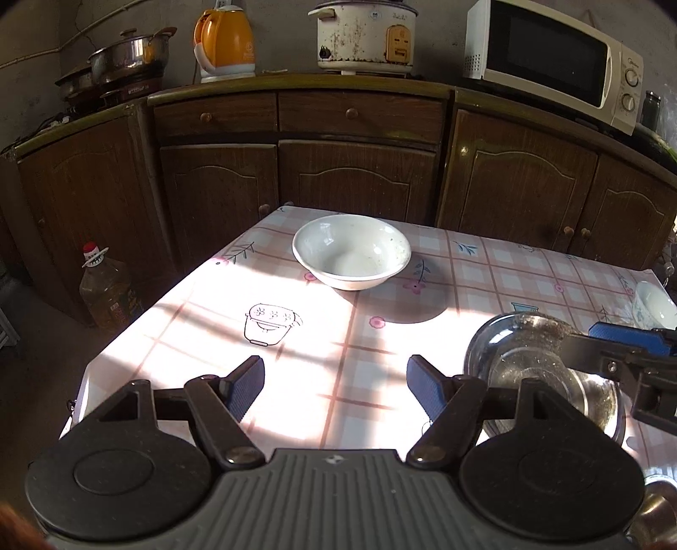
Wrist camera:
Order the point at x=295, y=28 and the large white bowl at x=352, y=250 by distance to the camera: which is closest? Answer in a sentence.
Of the point at x=295, y=28 and the large white bowl at x=352, y=250, the camera is closer to the large white bowl at x=352, y=250.
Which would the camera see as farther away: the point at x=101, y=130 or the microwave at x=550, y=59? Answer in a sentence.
Depth comparison of the point at x=101, y=130 and the microwave at x=550, y=59: the farther is the point at x=101, y=130.
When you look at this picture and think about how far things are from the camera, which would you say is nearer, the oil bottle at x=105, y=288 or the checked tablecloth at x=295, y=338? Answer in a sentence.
Checking the oil bottle at x=105, y=288 against the checked tablecloth at x=295, y=338, the one with less depth is the checked tablecloth.
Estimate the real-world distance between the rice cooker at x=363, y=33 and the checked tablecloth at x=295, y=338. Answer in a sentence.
The vector from the rice cooker at x=363, y=33 to the checked tablecloth at x=295, y=338 has a length of 28.9 in.
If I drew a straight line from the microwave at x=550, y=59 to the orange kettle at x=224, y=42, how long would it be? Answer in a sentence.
A straight line from the microwave at x=550, y=59 to the orange kettle at x=224, y=42 would be 33.0 in long.
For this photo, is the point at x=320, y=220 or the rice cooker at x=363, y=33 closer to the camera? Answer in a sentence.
Between the point at x=320, y=220 and the rice cooker at x=363, y=33, the one closer to the camera is the point at x=320, y=220.
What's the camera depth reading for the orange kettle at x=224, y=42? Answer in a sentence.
From the lens, the orange kettle at x=224, y=42 is about 24.7 in away.
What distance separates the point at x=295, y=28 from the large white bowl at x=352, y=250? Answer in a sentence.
distance from the point at x=295, y=28 to the large white bowl at x=352, y=250 is roughly 39.1 in
